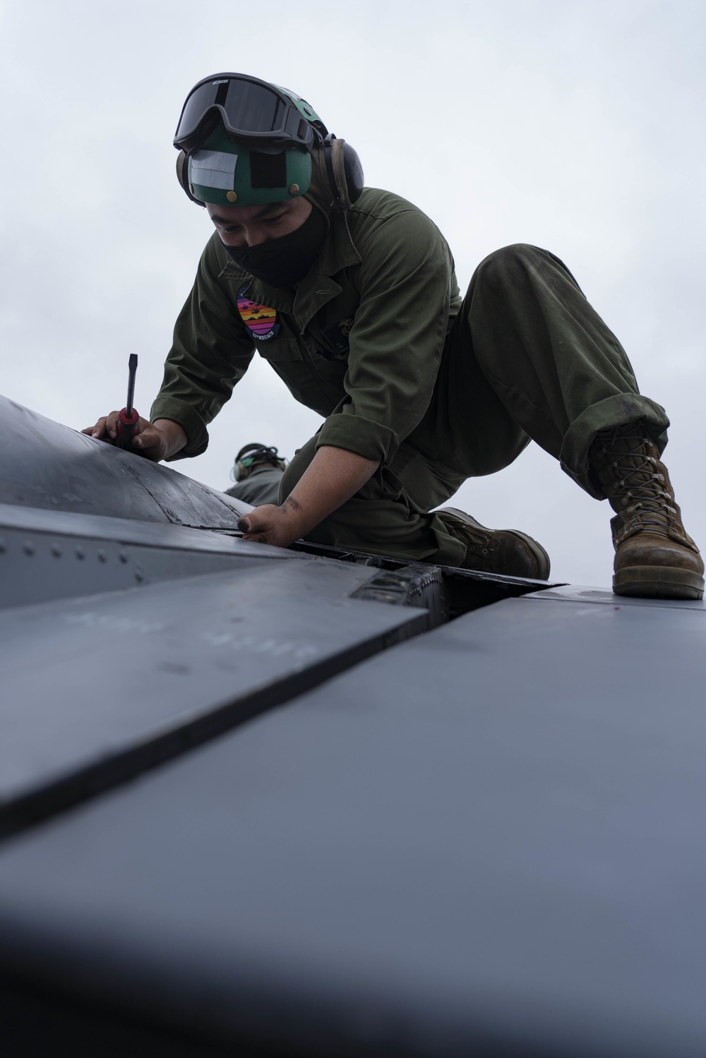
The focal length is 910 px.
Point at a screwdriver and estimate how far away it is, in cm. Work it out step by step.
Location: (128, 409)
Edges: (124, 447), (135, 352)
Size in the image = √((135 - 124)² + (447 - 352)²) = 96 px
Real size ≈ 13.3 cm
Depth = focal length × real size / size in the image = 910 × 13.3 / 96 = 126.1 cm
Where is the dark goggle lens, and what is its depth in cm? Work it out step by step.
Location: (234, 111)
Edges: (181, 116), (287, 105)
Size in the image = √((287 - 181)² + (116 - 105)²) = 107 px
Real size ≈ 14.1 cm
Depth = focal length × real size / size in the image = 910 × 14.1 / 107 = 119.9 cm
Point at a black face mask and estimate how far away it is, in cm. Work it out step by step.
Location: (284, 253)
Edges: (247, 269), (327, 229)
Size in the image = √((327 - 247)² + (269 - 229)²) = 89 px
Real size ≈ 13.3 cm
Depth = focal length × real size / size in the image = 910 × 13.3 / 89 = 136.0 cm
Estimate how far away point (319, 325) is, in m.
1.44
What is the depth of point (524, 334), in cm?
130.2
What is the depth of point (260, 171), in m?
1.21
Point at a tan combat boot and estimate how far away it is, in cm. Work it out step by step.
Location: (495, 547)
Edges: (434, 512), (548, 572)
Size in the image = √((548 - 434)² + (572 - 512)²) = 129 px
Real size ≈ 22.5 cm
Depth = focal length × real size / size in the image = 910 × 22.5 / 129 = 158.7 cm
